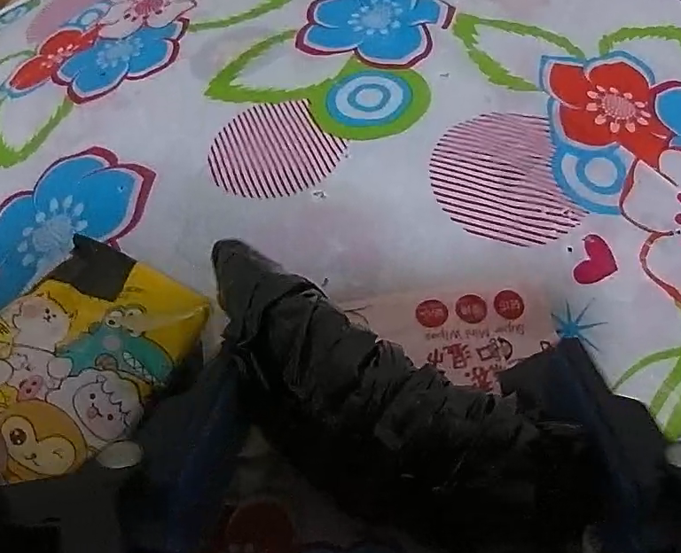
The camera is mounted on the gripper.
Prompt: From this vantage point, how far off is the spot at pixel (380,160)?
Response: 19.0 centimeters.

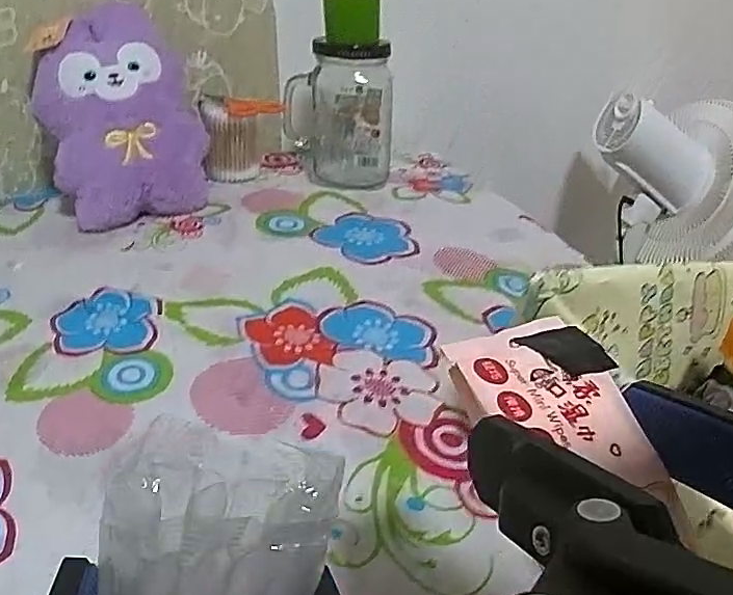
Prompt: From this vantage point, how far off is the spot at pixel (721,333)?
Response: 33.1 centimeters.

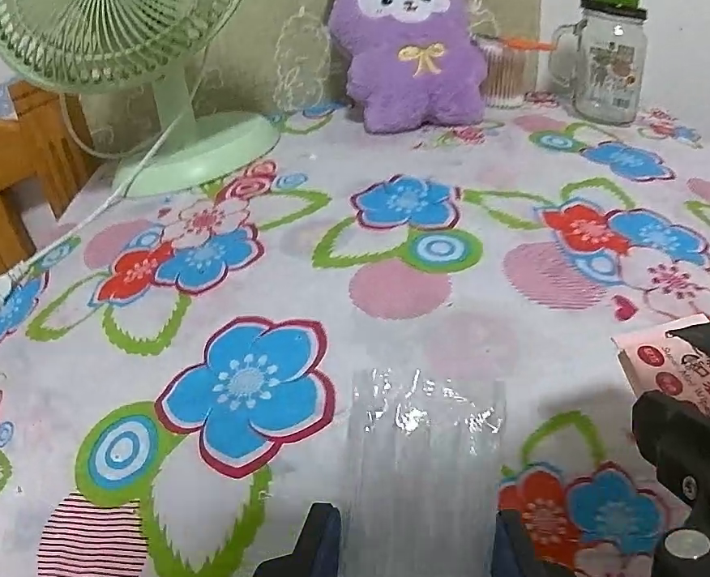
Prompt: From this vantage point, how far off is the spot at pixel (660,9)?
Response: 51.6 centimeters.

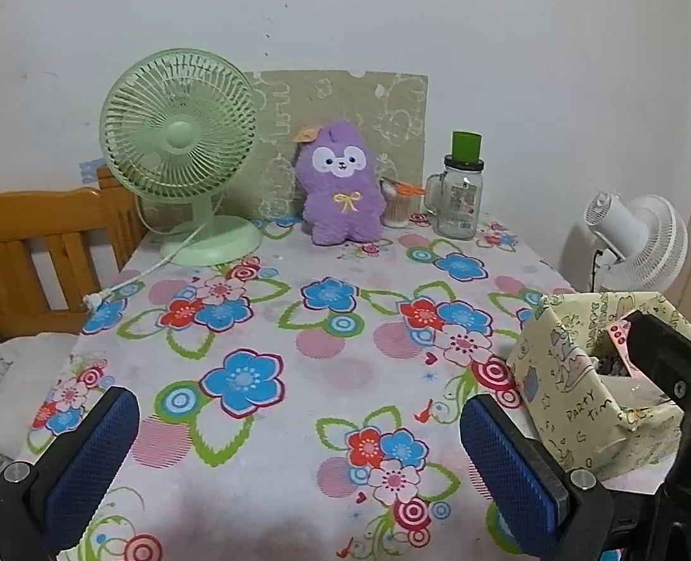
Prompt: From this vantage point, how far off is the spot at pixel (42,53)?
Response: 46.9 centimeters.

